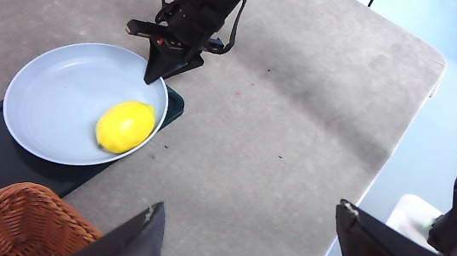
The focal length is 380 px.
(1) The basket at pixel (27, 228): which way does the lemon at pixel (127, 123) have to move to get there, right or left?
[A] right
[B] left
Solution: B
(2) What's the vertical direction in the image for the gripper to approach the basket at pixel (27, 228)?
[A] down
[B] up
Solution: A
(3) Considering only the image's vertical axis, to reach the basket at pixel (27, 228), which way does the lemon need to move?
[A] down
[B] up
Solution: A
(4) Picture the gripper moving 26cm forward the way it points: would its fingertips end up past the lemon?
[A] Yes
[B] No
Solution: B
